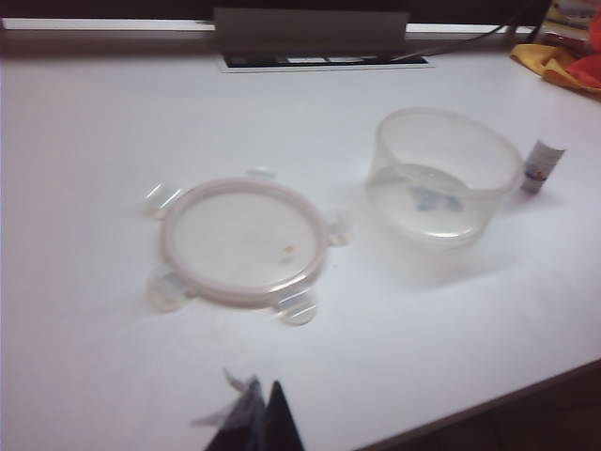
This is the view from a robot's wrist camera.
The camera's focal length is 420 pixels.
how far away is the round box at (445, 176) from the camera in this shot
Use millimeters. I'd say 530 mm.
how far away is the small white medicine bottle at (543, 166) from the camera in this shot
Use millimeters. I'd say 513 mm.
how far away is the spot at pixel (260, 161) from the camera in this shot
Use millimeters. I'd say 498 mm.
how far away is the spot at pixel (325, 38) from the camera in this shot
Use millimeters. I'd say 771 mm.
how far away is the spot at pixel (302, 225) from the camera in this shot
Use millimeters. I'd say 427 mm.
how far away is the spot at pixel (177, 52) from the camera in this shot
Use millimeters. I'd say 664 mm.
